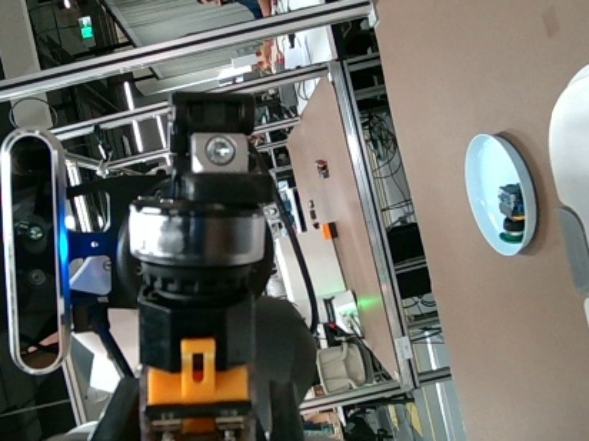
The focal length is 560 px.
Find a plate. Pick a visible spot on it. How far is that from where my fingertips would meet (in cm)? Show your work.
Where the fingertips would meet: pixel (210, 413), depth ≈ 16.4 cm
Plate: pixel (498, 181), depth ≈ 80.4 cm
Forward = object depth − fingertip depth = 80.4 − 16.4 = 64.0 cm
Right of the fingertips ≈ 37.8 cm
Down from the fingertips ≈ -10.4 cm
Distance = √(forward² + right² + down²) = √(64.0² + 37.8² + (-10.4)²) = 75.1 cm
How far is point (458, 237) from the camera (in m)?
1.06
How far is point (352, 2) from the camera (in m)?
1.27
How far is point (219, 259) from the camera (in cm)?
11.5
